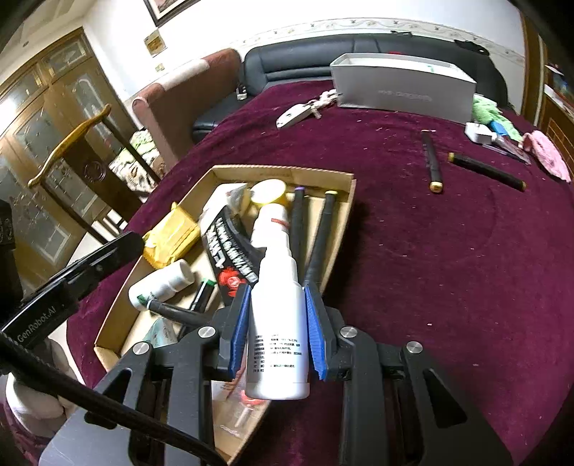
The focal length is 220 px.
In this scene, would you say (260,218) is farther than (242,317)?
Yes

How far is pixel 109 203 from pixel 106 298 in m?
0.611

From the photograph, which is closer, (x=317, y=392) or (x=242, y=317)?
(x=242, y=317)

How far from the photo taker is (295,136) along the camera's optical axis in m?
0.354

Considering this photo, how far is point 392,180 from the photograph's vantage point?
0.789 ft

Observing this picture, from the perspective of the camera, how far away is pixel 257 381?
0.271ft

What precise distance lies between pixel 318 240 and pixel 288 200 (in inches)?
2.47

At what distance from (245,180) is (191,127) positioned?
123.4 centimetres

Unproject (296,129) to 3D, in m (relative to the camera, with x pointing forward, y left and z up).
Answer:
(0.369, -0.037, 0.195)

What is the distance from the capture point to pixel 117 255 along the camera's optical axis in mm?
116

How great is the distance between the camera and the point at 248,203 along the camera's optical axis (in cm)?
23.2

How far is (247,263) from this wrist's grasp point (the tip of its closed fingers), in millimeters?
59

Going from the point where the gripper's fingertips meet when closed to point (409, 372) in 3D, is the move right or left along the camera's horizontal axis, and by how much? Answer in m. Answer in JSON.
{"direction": "right", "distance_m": 0.043}

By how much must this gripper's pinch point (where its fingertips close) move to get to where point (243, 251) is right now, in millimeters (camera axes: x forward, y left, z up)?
(54, 28, 24)

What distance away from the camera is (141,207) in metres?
0.353

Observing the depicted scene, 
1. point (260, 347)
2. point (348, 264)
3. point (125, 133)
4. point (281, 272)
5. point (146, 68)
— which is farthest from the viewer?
point (125, 133)

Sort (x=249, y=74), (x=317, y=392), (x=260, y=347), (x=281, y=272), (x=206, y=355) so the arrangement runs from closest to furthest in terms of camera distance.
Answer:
(x=206, y=355) < (x=260, y=347) < (x=281, y=272) < (x=317, y=392) < (x=249, y=74)

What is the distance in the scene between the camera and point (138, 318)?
22.0 centimetres

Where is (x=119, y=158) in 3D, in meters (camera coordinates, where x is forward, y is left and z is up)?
(1.865, 1.701, 0.851)

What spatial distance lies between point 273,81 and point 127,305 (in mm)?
1518

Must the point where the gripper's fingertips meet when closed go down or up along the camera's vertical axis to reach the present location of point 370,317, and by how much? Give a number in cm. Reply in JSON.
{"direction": "down", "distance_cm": 3.1}

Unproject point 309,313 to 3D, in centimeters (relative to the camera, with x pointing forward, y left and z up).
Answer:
(10.1, -1.6, -3.7)

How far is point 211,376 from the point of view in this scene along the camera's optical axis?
6.5cm

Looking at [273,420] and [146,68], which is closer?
[273,420]

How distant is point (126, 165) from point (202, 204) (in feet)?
6.557

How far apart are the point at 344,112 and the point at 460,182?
25.8cm

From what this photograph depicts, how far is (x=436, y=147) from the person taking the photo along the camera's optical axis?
253 millimetres
